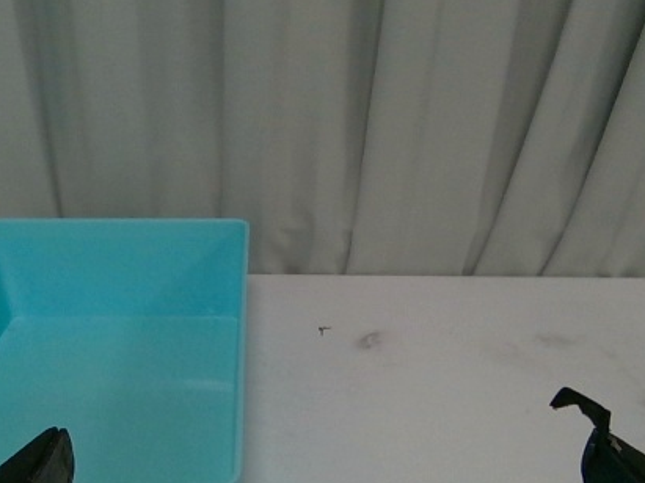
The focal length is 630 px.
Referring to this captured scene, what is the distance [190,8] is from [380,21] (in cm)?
16.0

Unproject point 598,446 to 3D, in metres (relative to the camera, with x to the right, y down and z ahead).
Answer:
(0.043, 0.032, 0.099)

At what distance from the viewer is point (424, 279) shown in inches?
28.18

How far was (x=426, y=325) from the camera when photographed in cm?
62.8

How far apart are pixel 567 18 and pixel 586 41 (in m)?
0.026

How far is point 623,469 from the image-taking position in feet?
0.299

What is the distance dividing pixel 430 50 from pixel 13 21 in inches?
13.90

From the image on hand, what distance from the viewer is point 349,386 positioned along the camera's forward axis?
0.524 m

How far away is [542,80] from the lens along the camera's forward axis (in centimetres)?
60.9

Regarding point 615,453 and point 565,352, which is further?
point 565,352

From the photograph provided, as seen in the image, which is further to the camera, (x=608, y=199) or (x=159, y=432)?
(x=608, y=199)

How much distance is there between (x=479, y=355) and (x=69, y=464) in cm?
52.7

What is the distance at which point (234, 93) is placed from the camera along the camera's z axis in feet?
1.854

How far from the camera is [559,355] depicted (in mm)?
594

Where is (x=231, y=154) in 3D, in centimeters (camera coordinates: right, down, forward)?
(-8.6, -8.0, 59.0)

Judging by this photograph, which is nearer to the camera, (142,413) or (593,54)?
(142,413)

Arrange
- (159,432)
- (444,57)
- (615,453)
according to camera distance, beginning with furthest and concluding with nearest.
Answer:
(444,57), (159,432), (615,453)

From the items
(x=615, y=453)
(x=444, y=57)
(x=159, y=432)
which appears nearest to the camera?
(x=615, y=453)

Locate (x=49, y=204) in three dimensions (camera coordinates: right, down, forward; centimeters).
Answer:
(-26.1, -3.6, 58.1)

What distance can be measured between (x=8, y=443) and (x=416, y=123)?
43.8cm

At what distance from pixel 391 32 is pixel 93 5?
24.9cm

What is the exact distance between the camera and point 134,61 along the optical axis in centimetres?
54.5

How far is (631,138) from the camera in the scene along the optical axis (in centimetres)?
62.2
